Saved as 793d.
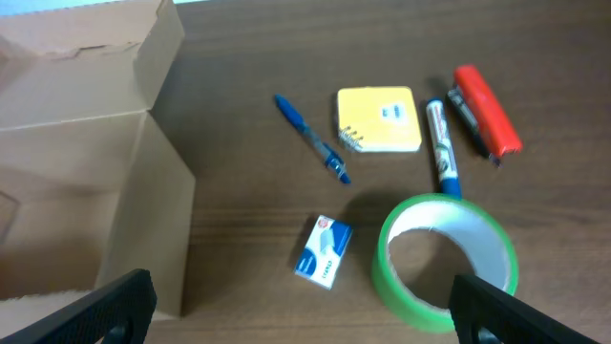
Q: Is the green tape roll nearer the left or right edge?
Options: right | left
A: right
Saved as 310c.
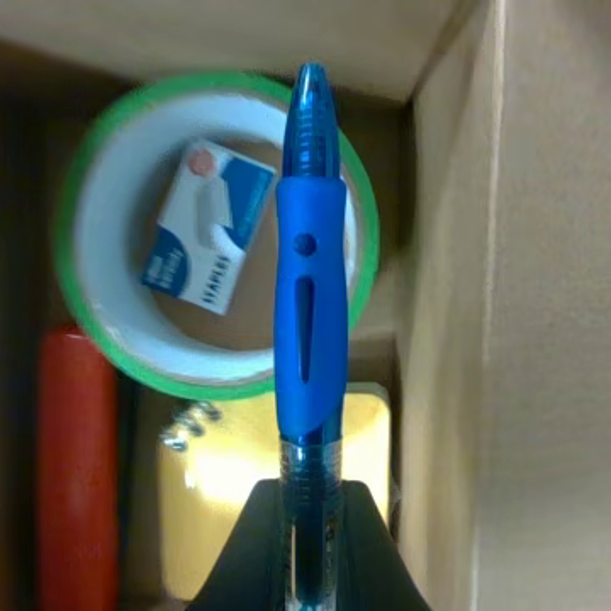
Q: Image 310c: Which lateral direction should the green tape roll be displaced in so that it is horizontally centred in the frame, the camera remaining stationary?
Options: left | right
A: right
